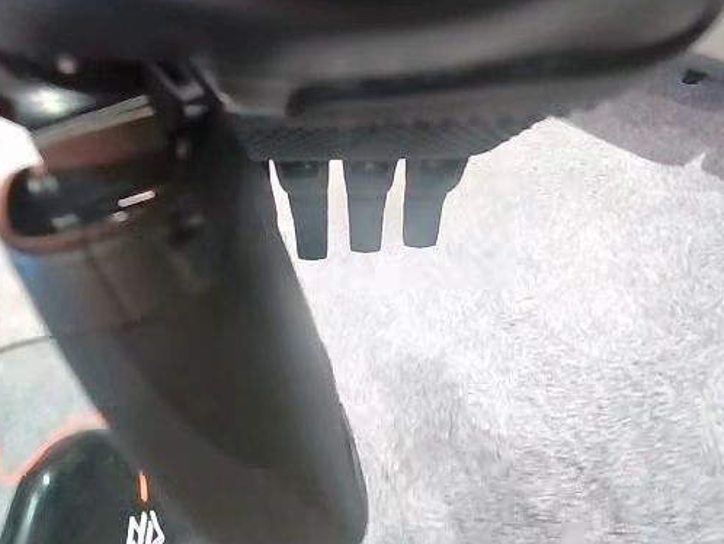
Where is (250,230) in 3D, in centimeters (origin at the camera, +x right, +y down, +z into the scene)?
(-1.6, -0.6, 6.1)

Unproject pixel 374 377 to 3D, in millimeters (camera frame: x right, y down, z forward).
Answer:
(18, 150, 621)

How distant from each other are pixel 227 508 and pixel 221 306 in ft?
0.14

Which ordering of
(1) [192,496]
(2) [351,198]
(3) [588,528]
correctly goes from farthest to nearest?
(3) [588,528], (2) [351,198], (1) [192,496]

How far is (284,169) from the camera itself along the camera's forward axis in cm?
9.8

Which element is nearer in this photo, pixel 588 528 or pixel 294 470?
pixel 294 470

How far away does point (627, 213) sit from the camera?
0.64 meters

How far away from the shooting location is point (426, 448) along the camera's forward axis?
1.847 feet

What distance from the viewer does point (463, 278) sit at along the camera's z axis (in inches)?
25.53

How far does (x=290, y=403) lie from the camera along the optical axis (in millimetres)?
72

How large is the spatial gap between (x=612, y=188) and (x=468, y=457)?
429 mm

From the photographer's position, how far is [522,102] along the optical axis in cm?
5.9

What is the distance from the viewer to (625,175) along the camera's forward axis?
0.66 metres

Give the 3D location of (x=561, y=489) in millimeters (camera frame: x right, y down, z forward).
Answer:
(225, 246, 509)

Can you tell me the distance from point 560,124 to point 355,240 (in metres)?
0.71

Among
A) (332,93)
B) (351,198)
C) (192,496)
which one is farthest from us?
(351,198)

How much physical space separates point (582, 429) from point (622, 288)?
189 millimetres

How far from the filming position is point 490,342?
599 mm

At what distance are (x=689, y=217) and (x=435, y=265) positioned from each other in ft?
1.08

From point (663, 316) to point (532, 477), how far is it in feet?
0.82

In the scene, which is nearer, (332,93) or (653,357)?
(332,93)

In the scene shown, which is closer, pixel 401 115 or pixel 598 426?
pixel 401 115

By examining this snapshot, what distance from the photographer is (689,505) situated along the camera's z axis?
18.76 inches
